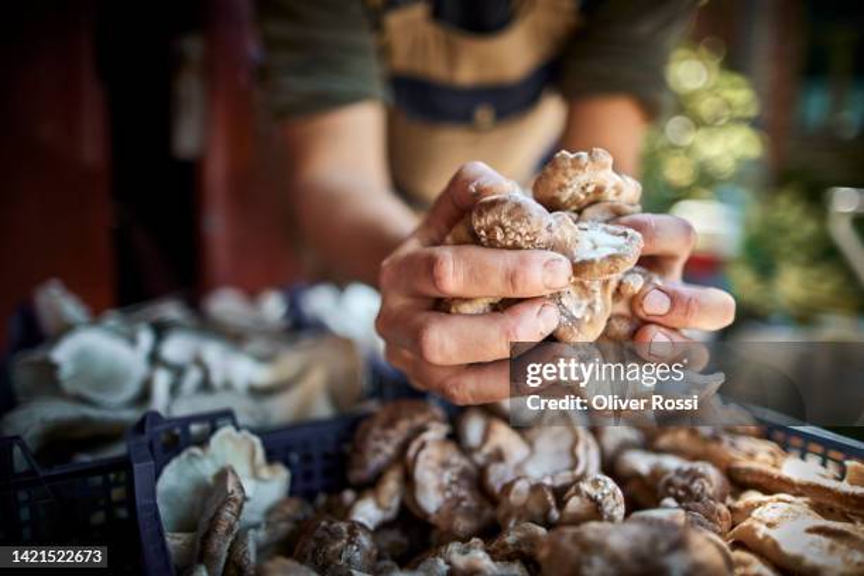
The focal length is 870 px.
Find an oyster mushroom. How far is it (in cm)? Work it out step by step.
Position in the image: (202, 475)
Edges: (157, 496), (280, 463)
Size in pixels = √((280 − 157)² + (496 − 463)²) = 127 px
Real size ≈ 7.2 cm
Depth = focal length × real size ÷ size in pixels = 870 × 7.2 ÷ 127 = 49.3 cm
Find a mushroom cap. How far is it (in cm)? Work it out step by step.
Position in the image: (583, 181)
Edges: (534, 181), (641, 187)
Size in pixels = √((641 − 534)² + (187 − 181)²) = 107 px
Real size ≈ 5.2 cm
Depth = focal length × real size ÷ size in pixels = 870 × 5.2 ÷ 107 = 42.3 cm
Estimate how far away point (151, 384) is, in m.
0.66
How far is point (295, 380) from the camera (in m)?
0.69
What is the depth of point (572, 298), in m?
0.41
